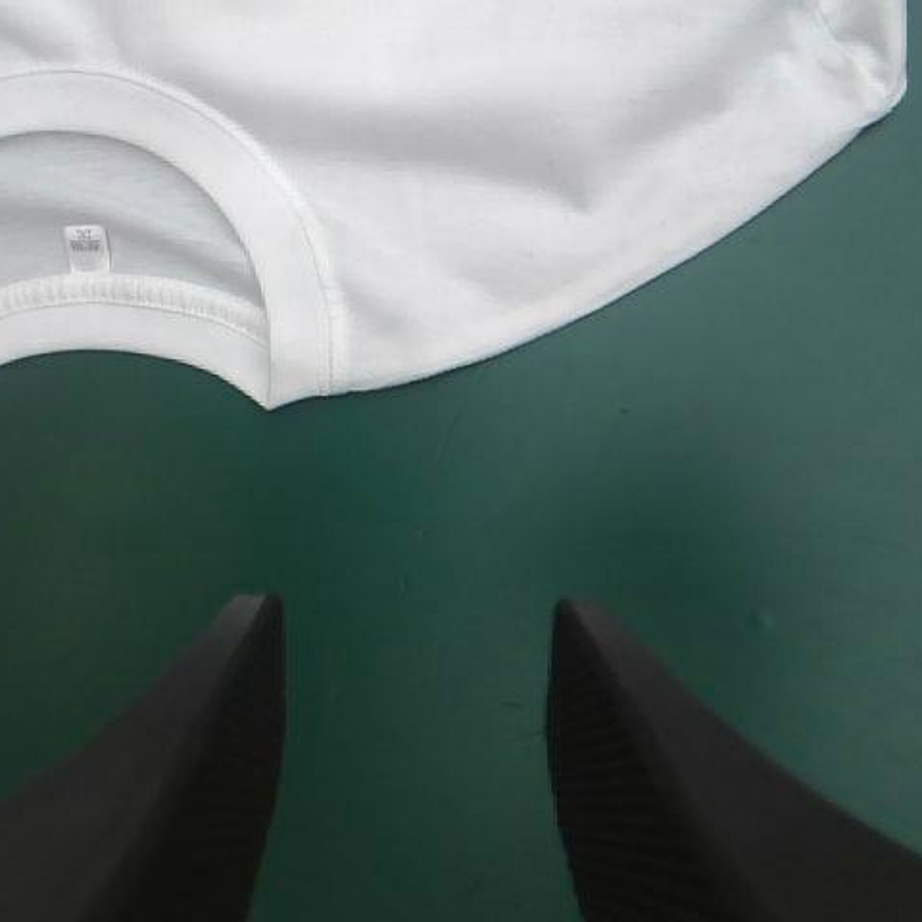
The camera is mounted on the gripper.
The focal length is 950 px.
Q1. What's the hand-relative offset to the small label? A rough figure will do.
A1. Left: 111 millimetres / up: 14 millimetres / forward: 226 millimetres

